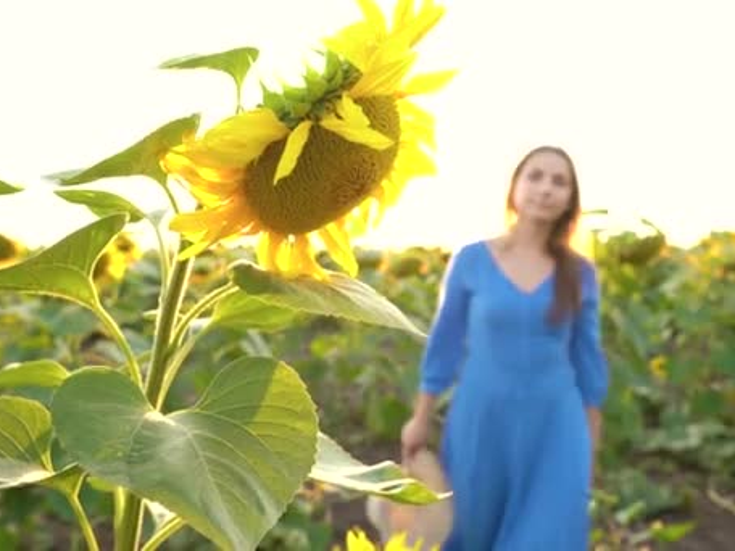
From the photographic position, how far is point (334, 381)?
20.1ft

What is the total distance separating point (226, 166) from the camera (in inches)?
35.0

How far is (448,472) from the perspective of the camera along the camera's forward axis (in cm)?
364

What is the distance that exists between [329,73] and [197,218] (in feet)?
0.40

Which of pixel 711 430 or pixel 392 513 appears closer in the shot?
pixel 392 513

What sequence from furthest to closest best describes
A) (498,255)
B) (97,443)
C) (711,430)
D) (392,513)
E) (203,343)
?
(711,430) > (203,343) > (498,255) > (392,513) > (97,443)

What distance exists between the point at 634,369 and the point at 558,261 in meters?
2.30

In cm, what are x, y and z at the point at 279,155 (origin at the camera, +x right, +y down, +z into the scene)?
(-5, -7, 90)

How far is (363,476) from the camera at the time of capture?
0.87m

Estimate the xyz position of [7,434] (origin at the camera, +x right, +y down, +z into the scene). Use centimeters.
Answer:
(-21, 9, 84)

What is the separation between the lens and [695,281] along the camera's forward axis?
6.75 metres

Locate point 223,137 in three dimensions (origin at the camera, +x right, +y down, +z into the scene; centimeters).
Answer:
(-8, -8, 85)

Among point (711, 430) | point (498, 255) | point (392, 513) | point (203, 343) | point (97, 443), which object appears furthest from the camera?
point (711, 430)

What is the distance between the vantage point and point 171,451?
0.70m

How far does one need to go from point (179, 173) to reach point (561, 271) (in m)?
2.73

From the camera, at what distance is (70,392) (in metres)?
0.75

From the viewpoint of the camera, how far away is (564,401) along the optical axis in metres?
3.53

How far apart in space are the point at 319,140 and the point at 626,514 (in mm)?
3868

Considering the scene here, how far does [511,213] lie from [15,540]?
5.06 feet

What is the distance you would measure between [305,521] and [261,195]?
9.92 ft

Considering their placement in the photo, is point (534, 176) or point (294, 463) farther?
point (534, 176)

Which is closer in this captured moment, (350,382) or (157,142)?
(157,142)

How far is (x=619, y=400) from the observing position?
541 cm
